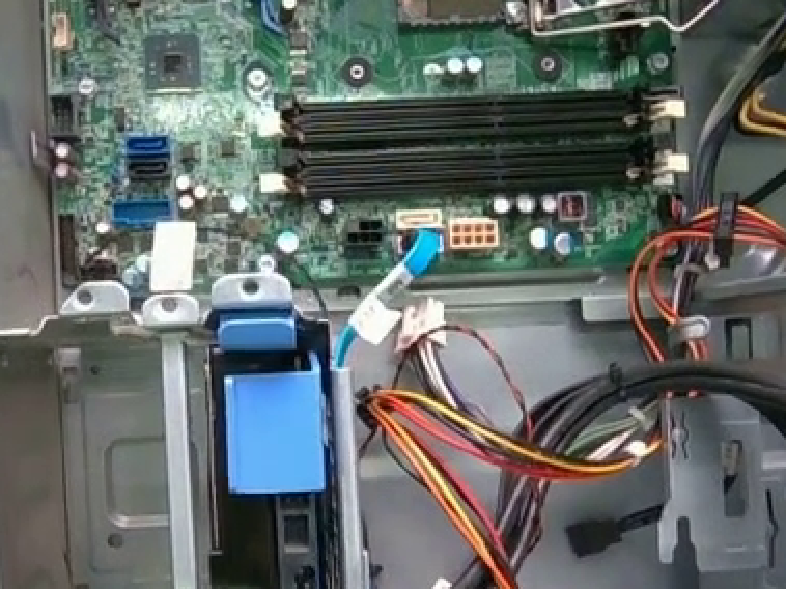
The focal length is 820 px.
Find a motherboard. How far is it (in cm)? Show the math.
Position in the image: (303, 65)
Edge pixels: (50, 70), (672, 53)
Apparent size = √((672 − 50)² + (70 − 53)²) = 622 px
Actual size ≈ 25.0 cm
Depth = focal length × actual size ÷ apparent size = 820 × 25.0 ÷ 622 = 33.0 cm
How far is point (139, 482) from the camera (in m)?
0.342
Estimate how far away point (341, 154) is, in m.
0.323
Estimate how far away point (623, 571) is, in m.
0.345
